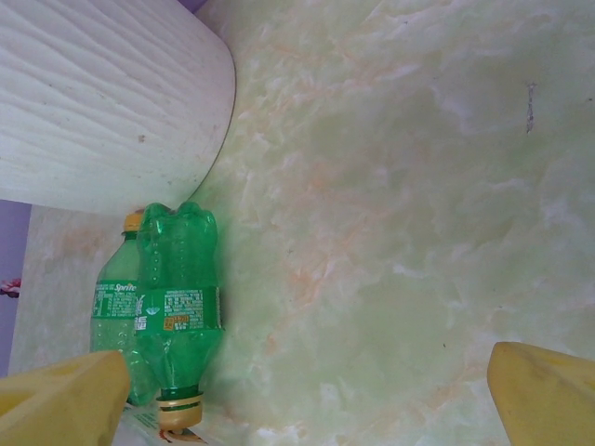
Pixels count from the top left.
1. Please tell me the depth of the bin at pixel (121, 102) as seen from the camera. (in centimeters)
25.7 centimeters.
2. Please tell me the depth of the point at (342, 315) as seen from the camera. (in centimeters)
22.5 centimeters.
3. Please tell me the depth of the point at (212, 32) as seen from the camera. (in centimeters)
35.5 centimeters.
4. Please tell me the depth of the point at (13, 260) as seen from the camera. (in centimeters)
66.5 centimeters.
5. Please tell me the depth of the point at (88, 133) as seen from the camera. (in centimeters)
25.3 centimeters.
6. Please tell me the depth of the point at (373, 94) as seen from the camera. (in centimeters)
24.6 centimeters.
